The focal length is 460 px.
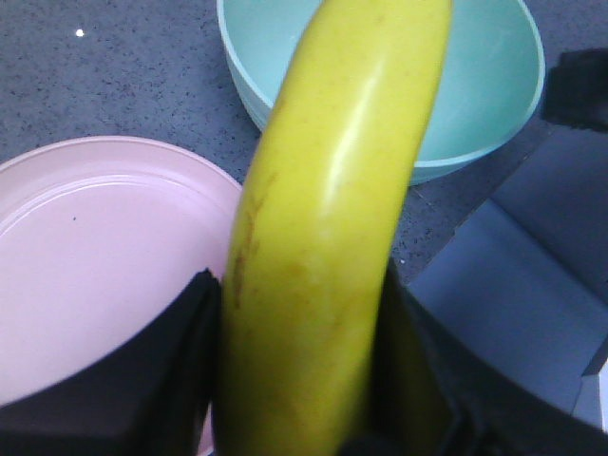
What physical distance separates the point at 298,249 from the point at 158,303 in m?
0.202

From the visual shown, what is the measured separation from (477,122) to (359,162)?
23.3cm

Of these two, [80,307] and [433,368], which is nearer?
[433,368]

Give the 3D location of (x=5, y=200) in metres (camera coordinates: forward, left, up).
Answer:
(0.274, 0.174, 0.003)

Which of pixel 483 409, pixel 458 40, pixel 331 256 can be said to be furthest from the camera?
pixel 458 40

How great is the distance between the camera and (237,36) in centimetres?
28.8

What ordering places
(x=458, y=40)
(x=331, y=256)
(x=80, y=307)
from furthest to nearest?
(x=458, y=40) → (x=80, y=307) → (x=331, y=256)

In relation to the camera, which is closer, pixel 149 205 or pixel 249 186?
pixel 249 186

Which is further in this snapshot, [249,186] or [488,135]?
[488,135]

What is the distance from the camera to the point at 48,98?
32.1 centimetres

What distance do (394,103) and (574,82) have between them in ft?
0.385

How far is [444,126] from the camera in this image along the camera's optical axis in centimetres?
32.7

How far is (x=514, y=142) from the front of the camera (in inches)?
14.77

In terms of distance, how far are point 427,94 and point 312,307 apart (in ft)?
0.185

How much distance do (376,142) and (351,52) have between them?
0.021 m

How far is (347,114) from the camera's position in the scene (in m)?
0.100

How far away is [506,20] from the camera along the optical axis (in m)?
0.305

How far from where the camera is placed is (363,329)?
0.341ft

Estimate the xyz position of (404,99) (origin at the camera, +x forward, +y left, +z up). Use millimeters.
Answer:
(105, -22, 24)

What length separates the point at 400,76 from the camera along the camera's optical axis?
0.104 m

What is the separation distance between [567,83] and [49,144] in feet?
0.975

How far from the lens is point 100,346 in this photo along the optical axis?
260mm

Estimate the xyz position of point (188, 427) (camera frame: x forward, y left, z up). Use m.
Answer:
(0.090, 0.022, -0.042)
